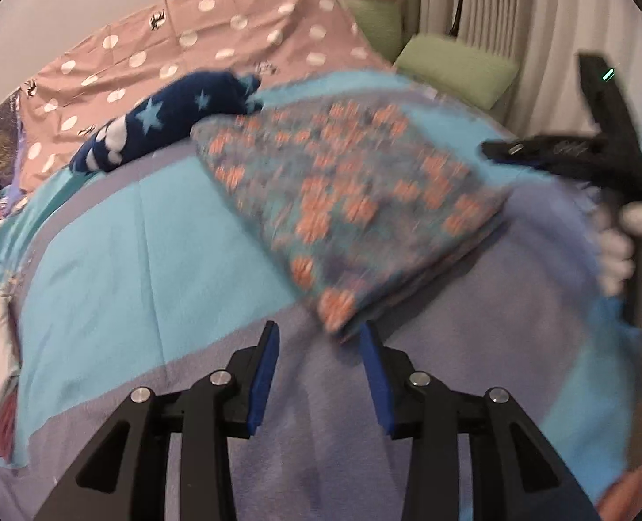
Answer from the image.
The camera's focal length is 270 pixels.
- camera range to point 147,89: 59.2 centimetres.
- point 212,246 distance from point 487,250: 21.7 centimetres.
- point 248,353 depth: 9.1 centimetres.
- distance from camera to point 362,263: 16.0 centimetres.
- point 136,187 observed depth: 26.3 centimetres.
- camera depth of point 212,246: 19.8 centimetres.
